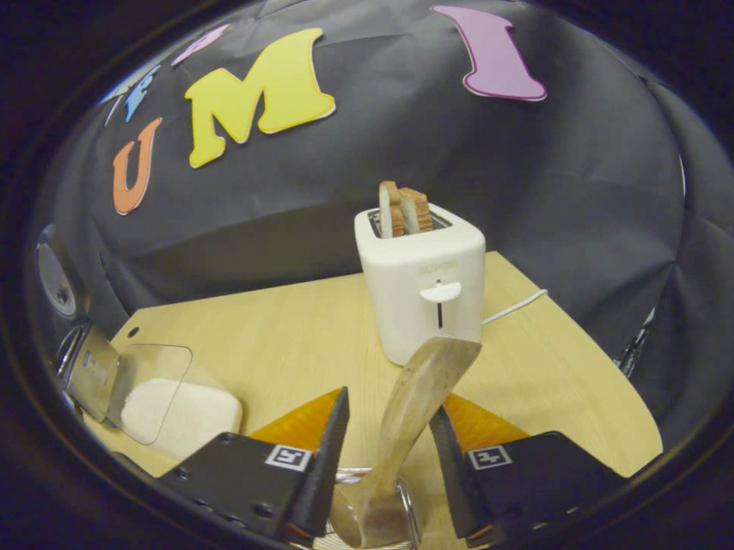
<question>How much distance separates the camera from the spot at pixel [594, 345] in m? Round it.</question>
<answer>0.20 meters</answer>
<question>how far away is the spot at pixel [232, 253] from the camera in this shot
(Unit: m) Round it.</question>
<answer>0.50 meters</answer>
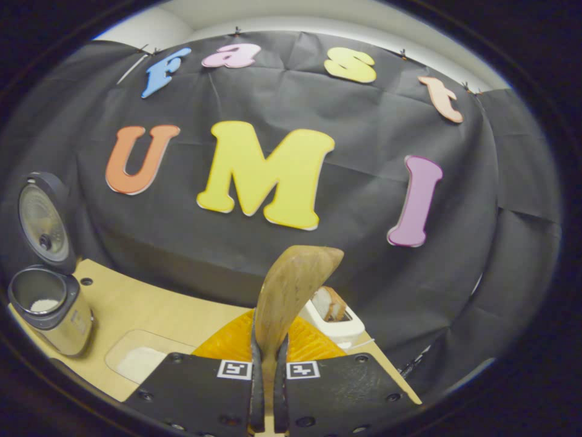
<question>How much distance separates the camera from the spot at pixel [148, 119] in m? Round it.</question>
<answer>0.53 meters</answer>
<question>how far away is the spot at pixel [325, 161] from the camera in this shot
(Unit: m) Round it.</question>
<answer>0.52 meters</answer>
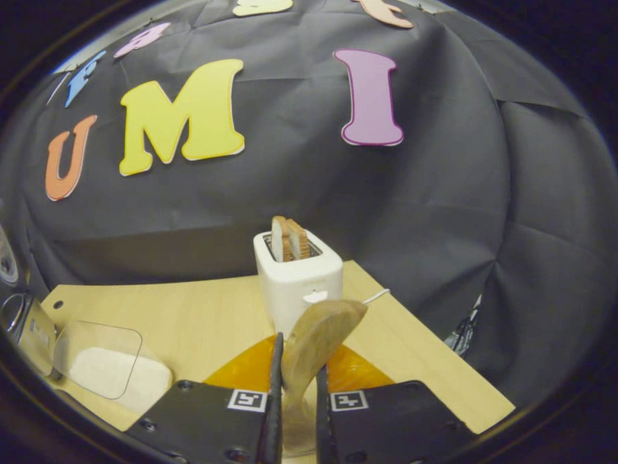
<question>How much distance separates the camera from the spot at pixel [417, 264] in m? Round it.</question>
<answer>0.57 meters</answer>
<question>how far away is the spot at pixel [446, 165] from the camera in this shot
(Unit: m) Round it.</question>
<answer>0.49 meters</answer>
